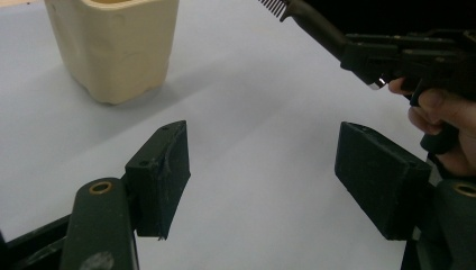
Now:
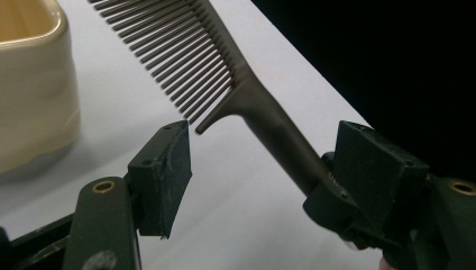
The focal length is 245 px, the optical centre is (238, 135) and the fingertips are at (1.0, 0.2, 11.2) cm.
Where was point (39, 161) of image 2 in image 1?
[146, 94]
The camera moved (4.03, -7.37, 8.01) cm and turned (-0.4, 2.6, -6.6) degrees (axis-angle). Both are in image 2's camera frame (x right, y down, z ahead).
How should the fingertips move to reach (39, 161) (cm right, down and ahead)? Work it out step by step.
Same point in image 1: (146, 94)
Lens distortion: small
Corrected for the turn = (146, 94) rotated by (0.4, -2.6, 6.6) degrees = (139, 80)
Shift in x = 139 − 39 = 100 px
Pixels from centre = 139 − 238 = -99 px
Depth = (focal length × move right − pixels from centre × move ahead) ÷ shift = (245 × 4.03 − (-99) × 8.01) ÷ 100 = (987.35 − (-792.99)) ÷ 100 = 1780.34 ÷ 100 = 17.8 cm
Right of the camera = (x − centre x) × depth ÷ focal length = (39 − 238) × 17.8 ÷ 245 = -14.5 cm
Down from the camera = (y − centre y) × depth ÷ focal length = (161 − 135) × 17.8 ÷ 245 = 1.9 cm
From the fingertips = (right, down, depth) − fingertips = (-14.5, 1.9, 17.8) − (1.0, 0.2, 11.2) = (-15.5, 1.7, 6.6) cm
Is that point where the fingertips would close? no
